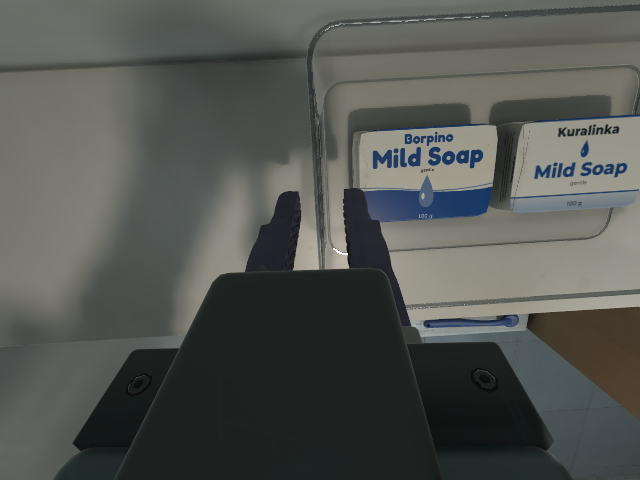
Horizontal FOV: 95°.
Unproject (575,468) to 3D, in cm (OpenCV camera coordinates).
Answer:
(196.2, 175.4, 224.0)

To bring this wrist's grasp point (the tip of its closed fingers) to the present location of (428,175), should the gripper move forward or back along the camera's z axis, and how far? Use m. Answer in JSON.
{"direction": "forward", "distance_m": 0.026}

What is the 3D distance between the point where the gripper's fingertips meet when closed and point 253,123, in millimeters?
95

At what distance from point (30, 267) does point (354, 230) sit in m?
0.283

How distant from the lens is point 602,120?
0.187 meters

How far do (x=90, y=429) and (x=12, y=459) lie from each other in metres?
0.429

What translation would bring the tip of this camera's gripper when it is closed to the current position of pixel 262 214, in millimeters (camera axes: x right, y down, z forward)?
(-48, 1, 68)

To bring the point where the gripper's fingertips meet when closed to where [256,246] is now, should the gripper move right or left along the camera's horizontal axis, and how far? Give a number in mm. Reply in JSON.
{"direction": "left", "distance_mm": 27}

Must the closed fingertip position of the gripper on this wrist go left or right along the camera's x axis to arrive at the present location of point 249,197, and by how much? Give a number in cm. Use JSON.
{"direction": "left", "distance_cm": 5.7}

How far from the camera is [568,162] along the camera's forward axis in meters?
0.194

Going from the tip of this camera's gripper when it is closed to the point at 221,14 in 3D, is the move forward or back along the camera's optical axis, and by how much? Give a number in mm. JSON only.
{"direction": "back", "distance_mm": 26}

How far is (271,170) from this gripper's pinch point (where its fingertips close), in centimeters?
7.7

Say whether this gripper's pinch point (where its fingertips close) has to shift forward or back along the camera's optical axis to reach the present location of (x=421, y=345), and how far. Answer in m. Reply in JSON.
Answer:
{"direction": "back", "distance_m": 0.105}

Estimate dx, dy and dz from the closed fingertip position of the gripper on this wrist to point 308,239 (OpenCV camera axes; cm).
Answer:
(-1.1, 2.1, 7.6)

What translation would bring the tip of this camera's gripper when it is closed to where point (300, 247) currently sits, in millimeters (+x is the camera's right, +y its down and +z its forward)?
(-17, 27, 77)

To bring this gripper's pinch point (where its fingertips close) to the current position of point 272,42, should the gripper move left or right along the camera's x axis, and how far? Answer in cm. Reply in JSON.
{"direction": "left", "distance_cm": 3.1}

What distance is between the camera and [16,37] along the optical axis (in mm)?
155

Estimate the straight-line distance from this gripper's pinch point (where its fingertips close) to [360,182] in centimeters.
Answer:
4.1

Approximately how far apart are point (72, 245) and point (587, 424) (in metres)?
3.137

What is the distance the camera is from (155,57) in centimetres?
19.7
